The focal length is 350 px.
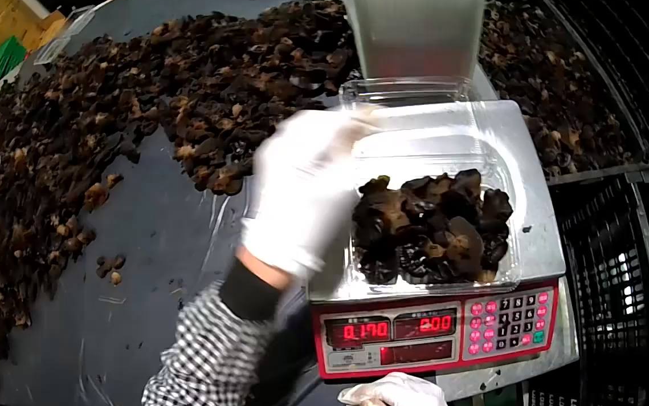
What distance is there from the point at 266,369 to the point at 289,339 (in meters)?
0.051

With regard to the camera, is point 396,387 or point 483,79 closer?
point 396,387

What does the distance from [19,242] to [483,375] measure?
83.8 centimetres

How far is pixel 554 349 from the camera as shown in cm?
37.8

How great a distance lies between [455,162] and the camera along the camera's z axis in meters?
0.369

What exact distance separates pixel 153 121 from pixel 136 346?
416 millimetres

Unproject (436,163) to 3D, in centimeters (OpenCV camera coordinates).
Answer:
(12.4, -4.5, 37.0)

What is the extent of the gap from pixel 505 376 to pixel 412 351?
15.2 cm

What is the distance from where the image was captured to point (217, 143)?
537mm

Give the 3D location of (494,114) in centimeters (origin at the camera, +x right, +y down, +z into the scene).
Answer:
(21.5, -11.5, 39.3)

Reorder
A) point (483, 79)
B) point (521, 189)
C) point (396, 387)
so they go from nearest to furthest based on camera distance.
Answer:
point (396, 387) < point (521, 189) < point (483, 79)

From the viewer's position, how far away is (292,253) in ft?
0.820

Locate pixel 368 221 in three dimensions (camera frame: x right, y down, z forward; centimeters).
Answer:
(3.9, 1.6, 31.5)

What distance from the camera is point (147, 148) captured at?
59.8cm

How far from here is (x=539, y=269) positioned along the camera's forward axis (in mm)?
321

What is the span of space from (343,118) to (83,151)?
60.2cm

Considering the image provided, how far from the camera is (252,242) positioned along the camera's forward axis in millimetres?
262

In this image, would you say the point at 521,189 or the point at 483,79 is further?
the point at 483,79

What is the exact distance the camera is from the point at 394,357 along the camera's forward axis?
14.54 inches

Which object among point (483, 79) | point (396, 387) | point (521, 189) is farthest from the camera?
point (483, 79)

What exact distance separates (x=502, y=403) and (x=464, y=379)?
0.830m

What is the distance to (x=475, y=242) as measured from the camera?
0.998 feet
